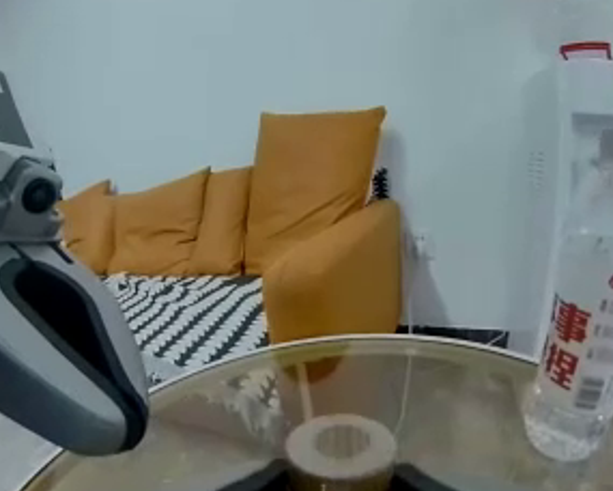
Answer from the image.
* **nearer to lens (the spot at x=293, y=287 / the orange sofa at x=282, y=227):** The spot at x=293, y=287
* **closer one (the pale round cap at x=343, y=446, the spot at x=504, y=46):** The pale round cap at x=343, y=446
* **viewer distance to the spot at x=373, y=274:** 68.9 cm
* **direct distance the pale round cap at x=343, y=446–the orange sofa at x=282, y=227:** 88.2 cm
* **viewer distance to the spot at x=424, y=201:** 101.8 cm
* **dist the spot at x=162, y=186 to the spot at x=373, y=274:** 95.9 cm
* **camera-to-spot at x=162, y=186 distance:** 125.5 cm
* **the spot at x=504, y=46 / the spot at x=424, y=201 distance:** 53.1 cm
